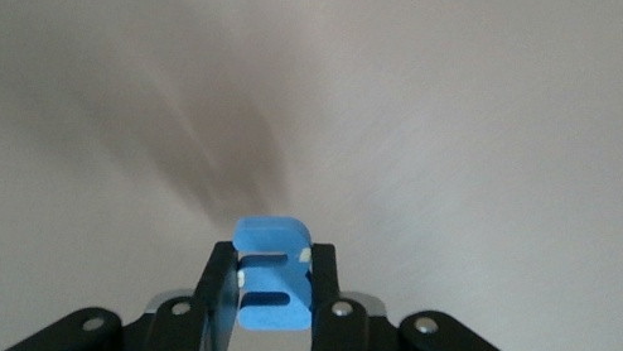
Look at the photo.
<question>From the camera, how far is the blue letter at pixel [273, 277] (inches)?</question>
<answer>approx. 6 in</answer>
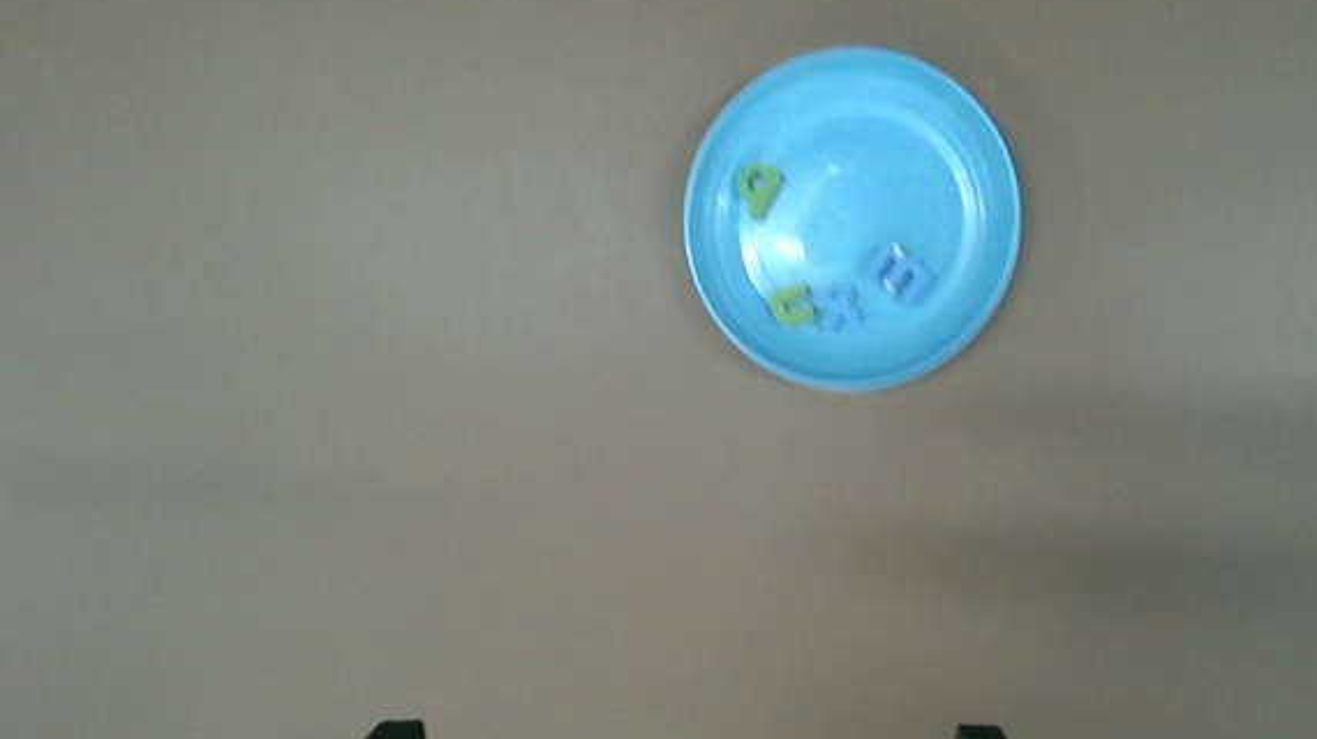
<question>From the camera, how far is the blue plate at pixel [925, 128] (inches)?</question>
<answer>approx. 21 in</answer>
